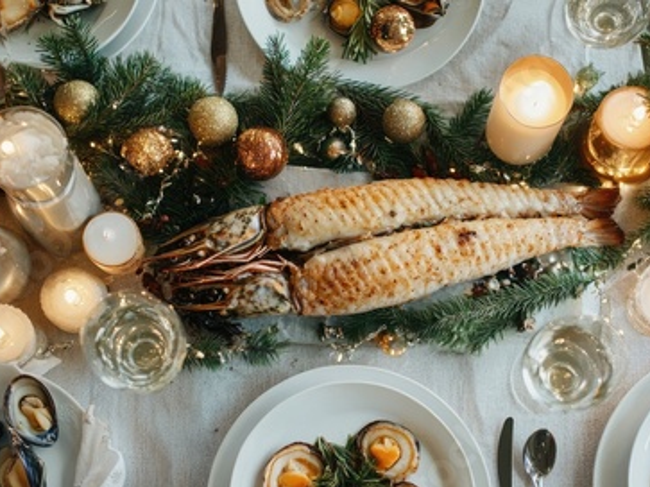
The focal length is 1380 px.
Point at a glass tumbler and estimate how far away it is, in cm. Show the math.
Pixel: (135, 341)
Endpoints: (90, 317), (181, 366)
Apparent size = sqrt((181 - 90)^2 + (366 - 317)^2) = 103 px
True size: about 8.9 cm
Depth = focal length * true size / apparent size = 1380 * 8.9 / 103 = 119.2 cm
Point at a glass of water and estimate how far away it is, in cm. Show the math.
Pixel: (568, 364)
Endpoints: (516, 394), (618, 335)
Apparent size = sqrt((618 - 516)^2 + (394 - 335)^2) = 118 px
True size: about 10.4 cm
Depth = focal length * true size / apparent size = 1380 * 10.4 / 118 = 121.6 cm
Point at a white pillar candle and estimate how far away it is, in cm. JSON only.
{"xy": [38, 174], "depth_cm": 114.9}
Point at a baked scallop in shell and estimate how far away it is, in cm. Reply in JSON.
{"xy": [290, 475], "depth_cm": 116.8}
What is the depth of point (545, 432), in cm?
120.0
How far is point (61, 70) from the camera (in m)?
1.207
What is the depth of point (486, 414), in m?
1.217
